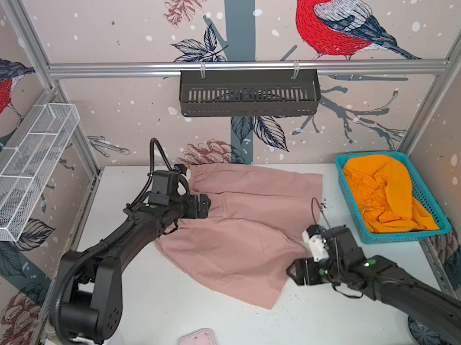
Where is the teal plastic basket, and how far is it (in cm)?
(389, 199), 101.6 cm
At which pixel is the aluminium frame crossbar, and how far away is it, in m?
(434, 68), 0.932 m
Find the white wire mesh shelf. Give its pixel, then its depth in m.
(0, 215), 0.706 m
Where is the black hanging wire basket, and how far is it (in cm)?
(203, 93), 95.2 cm
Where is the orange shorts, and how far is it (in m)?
(382, 184), 1.054 m
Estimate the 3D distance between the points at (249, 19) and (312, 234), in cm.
61.5
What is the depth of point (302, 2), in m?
0.84
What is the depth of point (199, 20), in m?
0.87
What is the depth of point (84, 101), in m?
1.05
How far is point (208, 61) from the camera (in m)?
0.96
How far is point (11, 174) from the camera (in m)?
0.76
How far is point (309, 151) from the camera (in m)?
1.22
